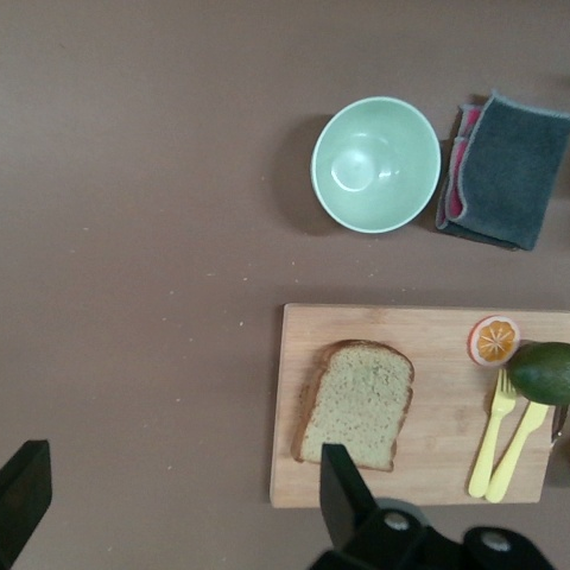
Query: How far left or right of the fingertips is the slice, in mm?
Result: 159 mm right
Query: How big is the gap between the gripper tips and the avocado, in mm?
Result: Approximately 446 mm
